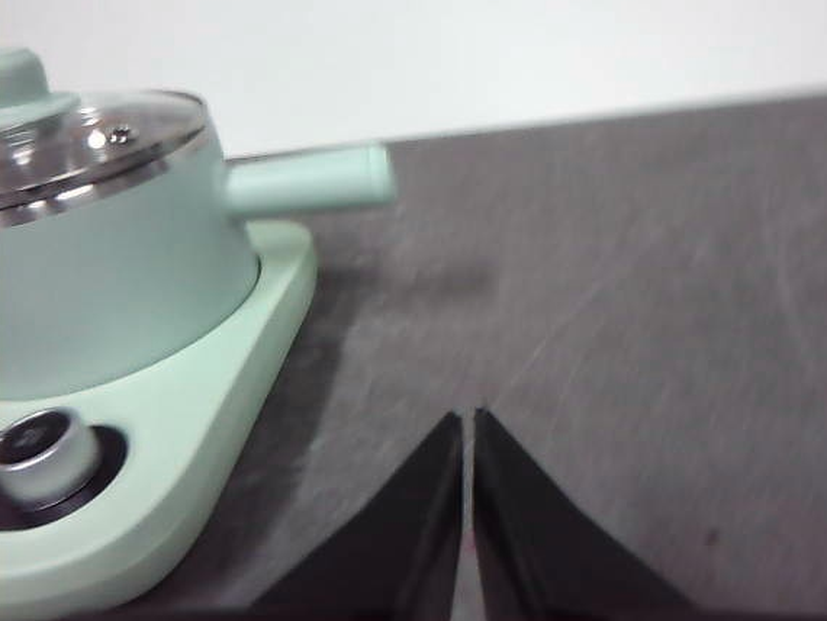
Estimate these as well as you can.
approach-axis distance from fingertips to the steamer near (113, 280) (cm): 15.2
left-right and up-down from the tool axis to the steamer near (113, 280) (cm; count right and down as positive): [-14.7, 2.9]
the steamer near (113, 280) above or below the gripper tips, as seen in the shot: above
